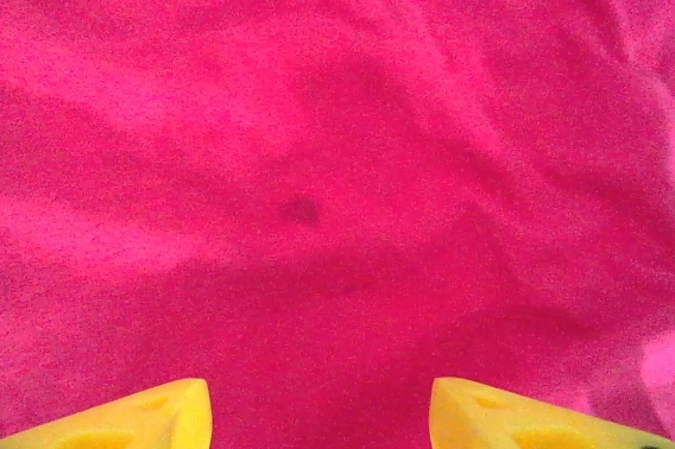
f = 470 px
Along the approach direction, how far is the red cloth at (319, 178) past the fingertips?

Roughly 11.0 centimeters ahead of the tips.

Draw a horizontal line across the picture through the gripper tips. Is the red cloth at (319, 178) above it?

Yes.

